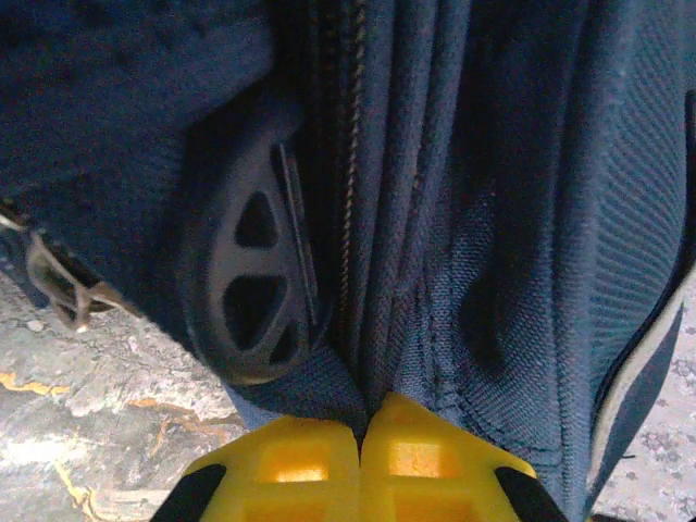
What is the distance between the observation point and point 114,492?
4.44 inches

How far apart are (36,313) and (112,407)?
0.032 metres

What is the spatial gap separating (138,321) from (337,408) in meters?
0.057

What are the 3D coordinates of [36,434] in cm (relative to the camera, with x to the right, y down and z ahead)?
(-6.9, 3.8, 9.2)

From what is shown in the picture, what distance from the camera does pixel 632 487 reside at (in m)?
0.594

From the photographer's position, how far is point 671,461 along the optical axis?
1.914ft

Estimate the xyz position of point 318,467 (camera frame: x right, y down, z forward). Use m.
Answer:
(-0.006, 0.034, 0.070)

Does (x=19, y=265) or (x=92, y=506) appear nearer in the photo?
(x=19, y=265)

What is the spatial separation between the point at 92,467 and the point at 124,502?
0.062 feet

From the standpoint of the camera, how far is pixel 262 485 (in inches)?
2.32

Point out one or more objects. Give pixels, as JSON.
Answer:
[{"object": "zipper track", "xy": [351, 163]}]

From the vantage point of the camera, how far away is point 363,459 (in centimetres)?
6.5

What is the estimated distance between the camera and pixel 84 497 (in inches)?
4.19

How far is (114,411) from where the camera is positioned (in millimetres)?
105

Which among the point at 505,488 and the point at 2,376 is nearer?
the point at 505,488

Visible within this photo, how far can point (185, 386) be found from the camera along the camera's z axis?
0.120 m

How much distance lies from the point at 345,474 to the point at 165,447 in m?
0.083

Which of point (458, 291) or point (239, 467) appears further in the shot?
point (458, 291)
